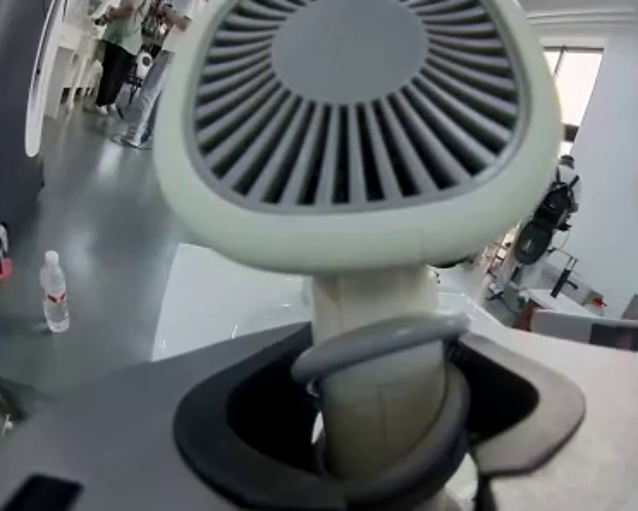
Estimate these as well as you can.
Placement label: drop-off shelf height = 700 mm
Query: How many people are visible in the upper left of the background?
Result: There are two people visible in the upper left of the background.
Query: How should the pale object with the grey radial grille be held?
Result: By its handle, keeping the grille unobstructed.
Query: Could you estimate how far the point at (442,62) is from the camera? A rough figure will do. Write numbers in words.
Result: Fifty-two millimetres
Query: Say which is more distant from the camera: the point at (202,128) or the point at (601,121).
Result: The point at (601,121)
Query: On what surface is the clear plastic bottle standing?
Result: The clear plastic bottle is standing on the grey floor.
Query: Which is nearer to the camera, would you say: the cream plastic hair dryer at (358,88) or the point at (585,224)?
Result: The cream plastic hair dryer at (358,88)
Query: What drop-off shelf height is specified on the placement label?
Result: 700 mm
